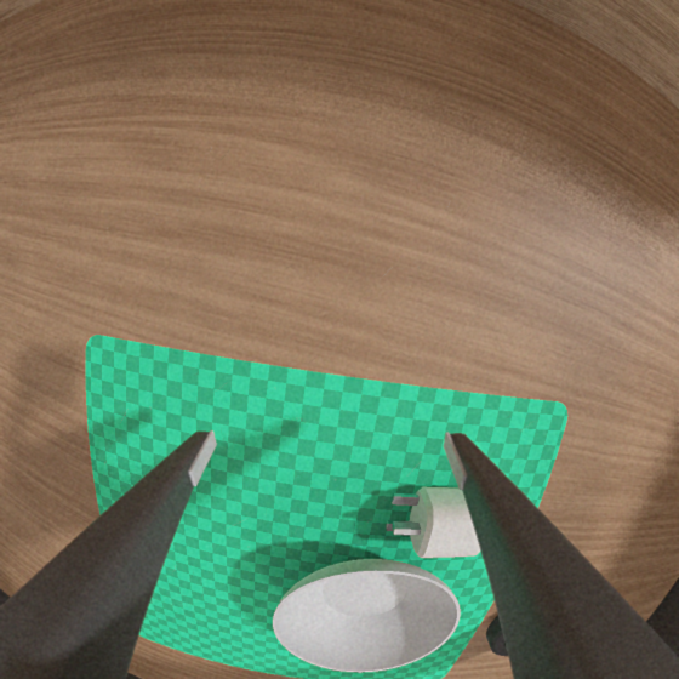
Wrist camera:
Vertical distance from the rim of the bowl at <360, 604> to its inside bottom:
40 millimeters
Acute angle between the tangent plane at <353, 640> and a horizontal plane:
47°
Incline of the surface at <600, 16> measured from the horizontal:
90°
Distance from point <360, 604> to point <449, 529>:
122 millimeters
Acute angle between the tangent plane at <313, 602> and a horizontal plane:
39°
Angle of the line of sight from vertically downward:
6°
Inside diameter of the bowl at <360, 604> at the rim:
127 millimeters
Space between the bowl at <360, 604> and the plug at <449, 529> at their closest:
9 millimeters
